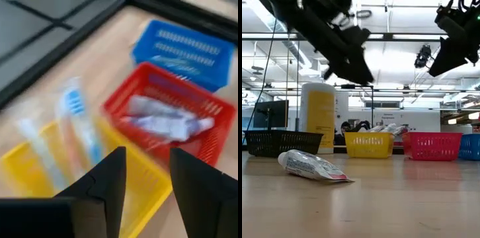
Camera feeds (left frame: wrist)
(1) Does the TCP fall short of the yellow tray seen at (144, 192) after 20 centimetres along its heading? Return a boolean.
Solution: false
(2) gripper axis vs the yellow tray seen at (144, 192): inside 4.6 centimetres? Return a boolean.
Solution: false
